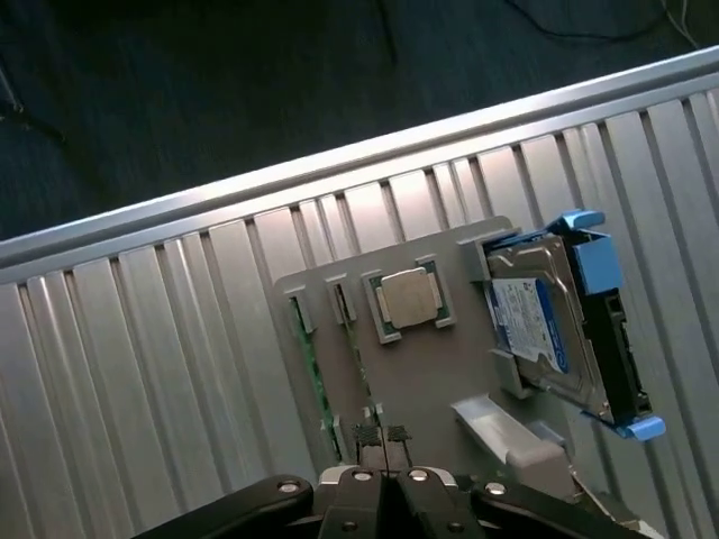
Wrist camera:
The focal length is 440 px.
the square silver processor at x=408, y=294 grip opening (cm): 5.0
